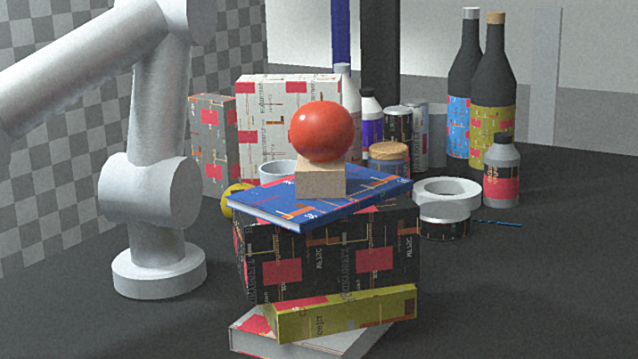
Could you tell me how far apart the box at pixel (215, 141) and the can at pixel (444, 221) really are?

16.5 inches

how far away is the can at pixel (444, 221) from the camera in this shot

44.1 inches

how far away is the box at pixel (215, 141) from the camera in this shot

51.4 inches

How far from the camera would you say the spot at (472, 203) is?

49.0 inches

Check if the spot at (631, 265) is closer to camera than the spot at (370, 308).

Nope

Is the spot at (454, 229) nearer than 100 inches to the camera or not?

Yep

